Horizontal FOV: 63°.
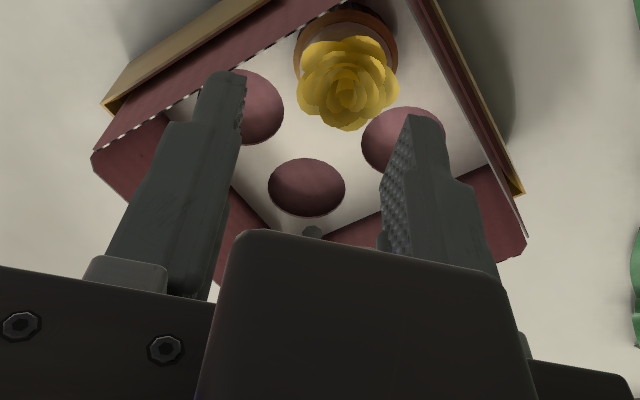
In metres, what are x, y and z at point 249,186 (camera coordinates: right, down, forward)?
(-0.037, -0.007, 0.274)

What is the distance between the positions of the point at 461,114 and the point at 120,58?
163 millimetres

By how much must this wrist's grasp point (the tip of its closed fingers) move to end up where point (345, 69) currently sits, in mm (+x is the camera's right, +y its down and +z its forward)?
(10, -30, 43)

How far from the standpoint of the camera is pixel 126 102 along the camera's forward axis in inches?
8.73

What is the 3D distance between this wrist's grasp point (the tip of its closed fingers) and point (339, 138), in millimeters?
97

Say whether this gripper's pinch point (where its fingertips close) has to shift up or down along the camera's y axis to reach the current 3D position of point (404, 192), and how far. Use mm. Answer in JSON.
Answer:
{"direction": "down", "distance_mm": 18}

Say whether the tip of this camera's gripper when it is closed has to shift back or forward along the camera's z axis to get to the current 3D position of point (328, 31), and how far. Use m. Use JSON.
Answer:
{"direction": "forward", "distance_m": 0.042}

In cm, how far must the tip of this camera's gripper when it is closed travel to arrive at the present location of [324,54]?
5.6

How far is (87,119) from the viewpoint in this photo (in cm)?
27.4

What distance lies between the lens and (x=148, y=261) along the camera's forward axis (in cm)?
8.8

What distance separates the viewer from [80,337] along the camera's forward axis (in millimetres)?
66

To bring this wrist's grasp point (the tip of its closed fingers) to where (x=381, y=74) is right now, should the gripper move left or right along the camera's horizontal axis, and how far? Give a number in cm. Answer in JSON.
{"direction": "right", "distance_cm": 2.3}

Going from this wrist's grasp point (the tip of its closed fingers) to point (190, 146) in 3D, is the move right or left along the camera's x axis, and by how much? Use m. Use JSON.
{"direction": "left", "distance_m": 0.028}

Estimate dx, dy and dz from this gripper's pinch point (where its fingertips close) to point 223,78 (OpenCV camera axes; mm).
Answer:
(-25, -13, -18)

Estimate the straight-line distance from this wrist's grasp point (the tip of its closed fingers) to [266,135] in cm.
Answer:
12.1

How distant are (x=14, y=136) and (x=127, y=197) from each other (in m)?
0.120

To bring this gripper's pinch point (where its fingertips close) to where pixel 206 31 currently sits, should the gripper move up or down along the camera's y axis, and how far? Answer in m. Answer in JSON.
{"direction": "up", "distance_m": 0.046}

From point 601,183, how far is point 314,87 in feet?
0.601

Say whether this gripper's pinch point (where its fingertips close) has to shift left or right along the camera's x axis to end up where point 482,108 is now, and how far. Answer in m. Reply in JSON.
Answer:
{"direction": "right", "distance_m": 0.068}

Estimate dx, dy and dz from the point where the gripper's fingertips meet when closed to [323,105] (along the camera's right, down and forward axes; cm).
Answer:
(0.2, -1.7, 4.5)
